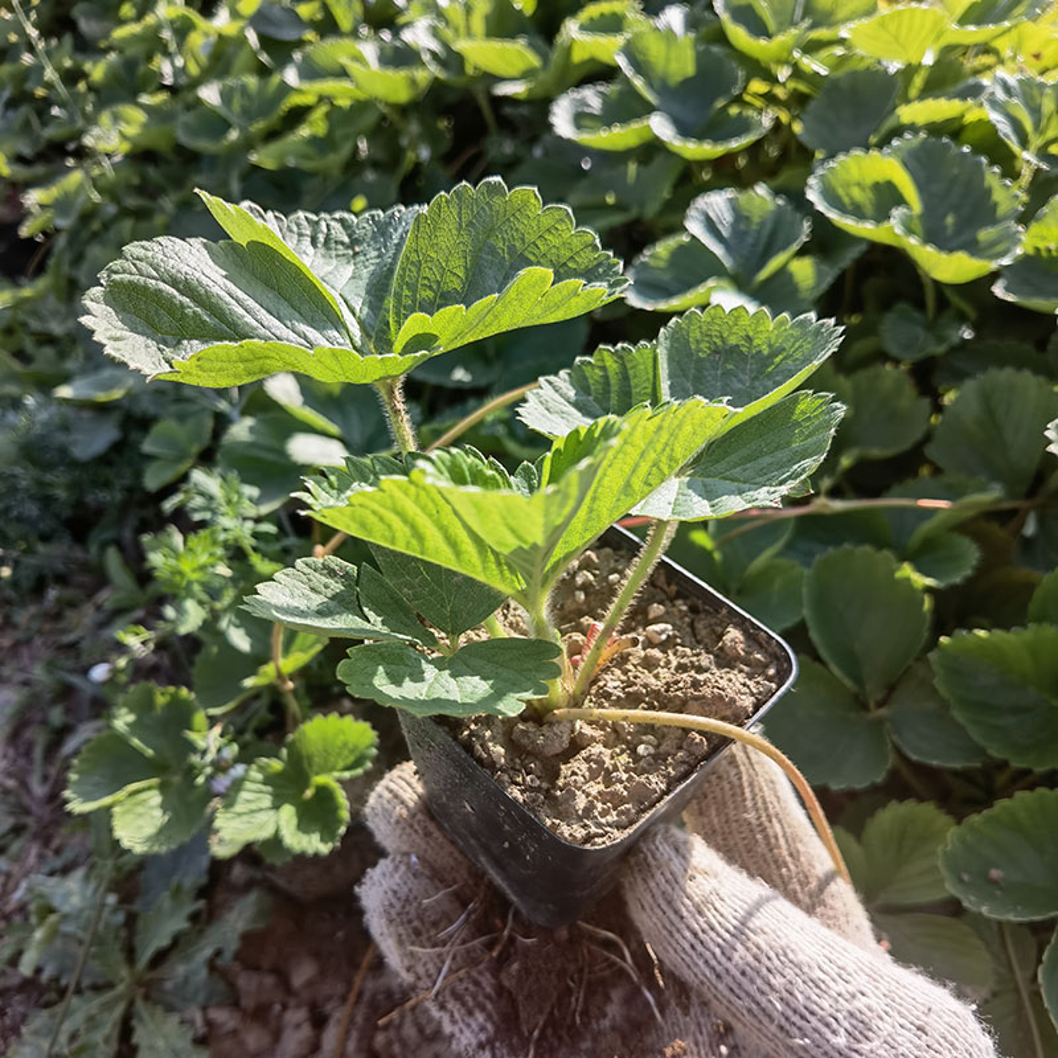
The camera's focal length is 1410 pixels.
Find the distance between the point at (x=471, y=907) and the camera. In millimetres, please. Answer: 351 millimetres
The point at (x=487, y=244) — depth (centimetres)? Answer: 27.4 centimetres
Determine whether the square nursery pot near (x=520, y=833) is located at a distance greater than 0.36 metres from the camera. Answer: No
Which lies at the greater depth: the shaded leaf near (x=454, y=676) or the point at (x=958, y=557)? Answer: The point at (x=958, y=557)
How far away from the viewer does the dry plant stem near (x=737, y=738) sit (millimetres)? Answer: 282 millimetres
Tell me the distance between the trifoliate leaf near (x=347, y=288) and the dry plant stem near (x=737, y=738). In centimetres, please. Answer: 11.9 centimetres
